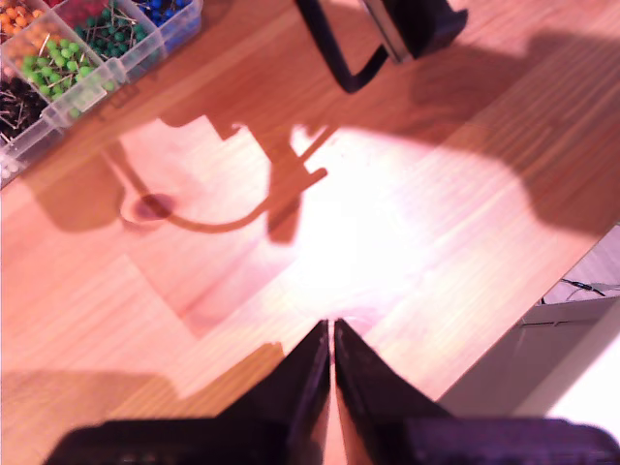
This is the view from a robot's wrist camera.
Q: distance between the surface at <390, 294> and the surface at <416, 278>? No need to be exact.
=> about 14 mm
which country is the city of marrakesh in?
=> morocco
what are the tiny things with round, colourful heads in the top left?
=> pins
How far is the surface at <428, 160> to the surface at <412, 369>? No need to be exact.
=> about 95 mm
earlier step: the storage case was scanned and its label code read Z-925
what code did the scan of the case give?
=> the scan gave the code Z-925.
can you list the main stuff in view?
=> clear divided case, colourful pins, black gripper jaws, wooden tabletop, dark cable
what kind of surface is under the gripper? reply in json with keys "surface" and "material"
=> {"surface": "tabletop", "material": "wood"}
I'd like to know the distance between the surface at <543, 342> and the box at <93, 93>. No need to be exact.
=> about 224 mm
